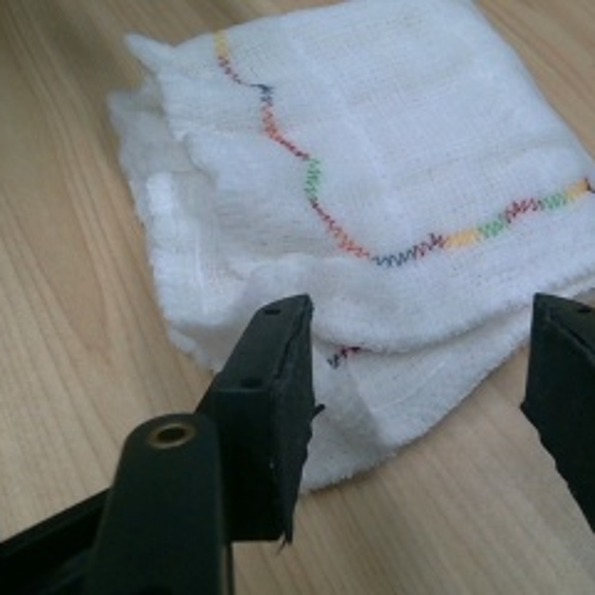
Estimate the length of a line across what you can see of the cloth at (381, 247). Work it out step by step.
Actual span ≈ 13.3 cm
Endpoints: (223, 33), (479, 380)
Span in the image = sqrt((479 - 223)^2 + (380 - 33)^2) = 431 px
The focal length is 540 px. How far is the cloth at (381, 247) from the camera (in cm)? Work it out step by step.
Depth = focal length * actual span / span in the image = 540 * 13.3 / 431 = 16.7 cm
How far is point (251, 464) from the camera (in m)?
0.071
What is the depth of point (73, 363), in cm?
14.4
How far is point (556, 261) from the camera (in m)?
0.156
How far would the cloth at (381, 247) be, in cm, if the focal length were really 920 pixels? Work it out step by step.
Depth = focal length * actual span / span in the image = 920 * 13.3 / 431 = 28.4 cm
